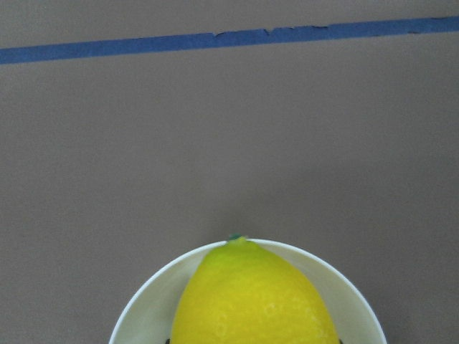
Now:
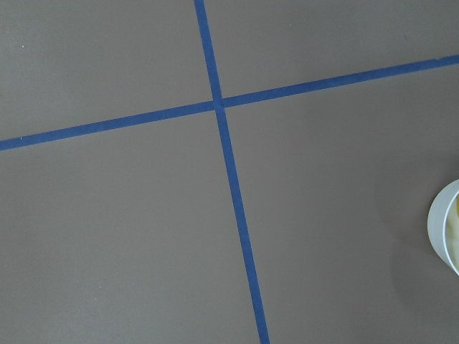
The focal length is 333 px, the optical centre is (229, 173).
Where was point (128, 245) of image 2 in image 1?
out of view
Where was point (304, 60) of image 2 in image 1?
out of view
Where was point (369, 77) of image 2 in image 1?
[91, 51]
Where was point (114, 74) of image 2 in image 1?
out of view
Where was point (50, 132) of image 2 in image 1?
out of view
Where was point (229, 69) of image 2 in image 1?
out of view
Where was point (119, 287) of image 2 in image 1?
out of view
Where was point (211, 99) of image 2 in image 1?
out of view
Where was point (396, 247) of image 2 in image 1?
out of view
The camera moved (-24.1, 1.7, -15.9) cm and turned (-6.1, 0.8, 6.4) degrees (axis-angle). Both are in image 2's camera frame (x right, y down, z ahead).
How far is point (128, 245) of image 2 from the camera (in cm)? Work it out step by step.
Match in image 1: out of view, so can't triangulate
Depth by eye: about 34.9 cm
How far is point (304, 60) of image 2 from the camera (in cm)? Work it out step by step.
Match in image 1: out of view, so can't triangulate
Depth by eye: about 34.7 cm
